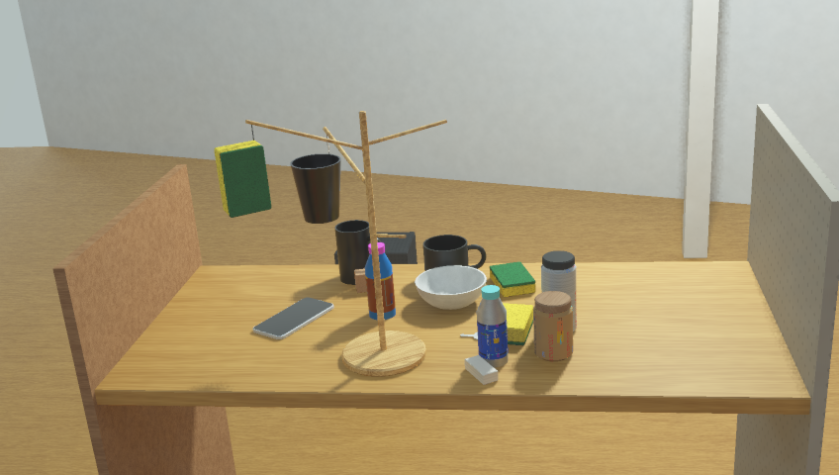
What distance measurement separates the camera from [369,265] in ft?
5.87

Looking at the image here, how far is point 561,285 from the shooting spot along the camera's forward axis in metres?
1.67

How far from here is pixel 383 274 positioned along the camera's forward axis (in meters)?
1.79

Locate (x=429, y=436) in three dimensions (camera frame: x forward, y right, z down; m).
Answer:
(3.054, 0.033, 0.629)

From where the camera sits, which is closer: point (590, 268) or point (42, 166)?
point (590, 268)

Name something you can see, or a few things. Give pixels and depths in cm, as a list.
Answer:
- mug [449, 251]: 191.1 cm
- jar [553, 326]: 159.8 cm

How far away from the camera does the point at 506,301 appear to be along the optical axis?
1860 millimetres

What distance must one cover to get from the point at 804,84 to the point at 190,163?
361.8 centimetres

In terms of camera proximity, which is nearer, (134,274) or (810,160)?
(810,160)

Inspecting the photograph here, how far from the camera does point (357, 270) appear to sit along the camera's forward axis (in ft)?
6.39

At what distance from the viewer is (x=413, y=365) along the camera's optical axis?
1.63 metres

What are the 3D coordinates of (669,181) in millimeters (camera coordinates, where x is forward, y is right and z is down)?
(4914, 1268, -284)

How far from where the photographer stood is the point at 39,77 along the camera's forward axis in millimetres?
6538

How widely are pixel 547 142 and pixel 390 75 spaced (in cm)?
96.6

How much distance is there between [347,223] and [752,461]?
37.32 inches

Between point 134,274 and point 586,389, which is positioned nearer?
point 586,389

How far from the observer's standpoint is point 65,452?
3.11 metres

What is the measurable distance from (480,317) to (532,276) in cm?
38.5
